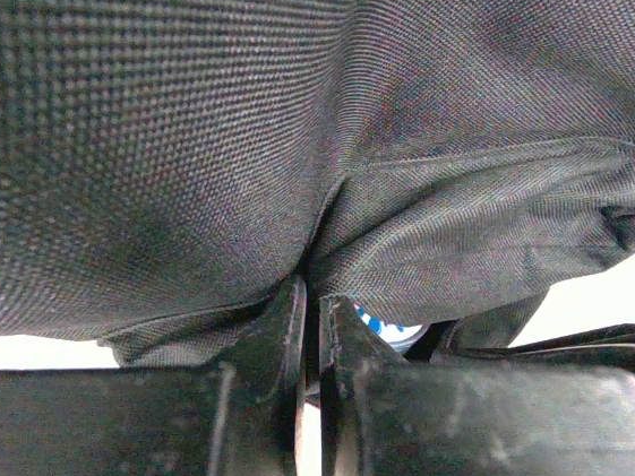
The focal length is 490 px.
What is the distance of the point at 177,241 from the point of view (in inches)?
4.10

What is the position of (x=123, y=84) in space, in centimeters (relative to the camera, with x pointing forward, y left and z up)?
(7.5, 3.0, 2.4)

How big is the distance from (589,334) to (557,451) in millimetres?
185

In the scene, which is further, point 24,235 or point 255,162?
point 255,162

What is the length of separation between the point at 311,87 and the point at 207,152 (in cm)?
3.4

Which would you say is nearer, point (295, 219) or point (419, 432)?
point (419, 432)

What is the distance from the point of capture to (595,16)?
13.6cm

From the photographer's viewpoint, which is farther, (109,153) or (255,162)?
(255,162)

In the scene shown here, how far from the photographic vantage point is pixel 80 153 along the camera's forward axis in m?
0.075

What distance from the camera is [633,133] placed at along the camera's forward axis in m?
0.174

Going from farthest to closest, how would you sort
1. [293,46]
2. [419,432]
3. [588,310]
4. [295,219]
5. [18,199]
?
[588,310] → [295,219] → [293,46] → [18,199] → [419,432]

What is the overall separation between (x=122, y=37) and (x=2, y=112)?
20 mm

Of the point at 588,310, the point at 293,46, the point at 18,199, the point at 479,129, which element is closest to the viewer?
the point at 18,199

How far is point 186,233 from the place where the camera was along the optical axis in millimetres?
104

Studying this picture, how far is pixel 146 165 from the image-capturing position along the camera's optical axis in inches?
3.41

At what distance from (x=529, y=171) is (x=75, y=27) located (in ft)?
0.511

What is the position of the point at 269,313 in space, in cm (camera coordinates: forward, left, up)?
(10.8, 1.1, -1.7)

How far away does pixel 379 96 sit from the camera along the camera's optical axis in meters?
0.143

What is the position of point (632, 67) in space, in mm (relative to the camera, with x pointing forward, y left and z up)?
(150, -98, 53)

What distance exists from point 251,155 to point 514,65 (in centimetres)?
9.2

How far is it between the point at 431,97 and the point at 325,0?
0.057 m

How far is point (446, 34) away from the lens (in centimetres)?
13.6

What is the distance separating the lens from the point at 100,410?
3.4 centimetres
